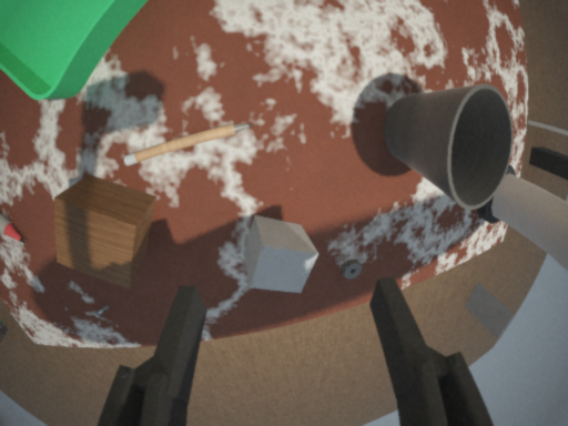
the cup at x=474, y=140 distance (gripper tips) = 0.195 m
the block at x=279, y=255 fingertip range = 0.052 m
the block at x=102, y=229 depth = 0.122 m
fingertip-to-gear at x=351, y=269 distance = 0.143 m
the surface at x=358, y=164 distance to camera = 0.201 m
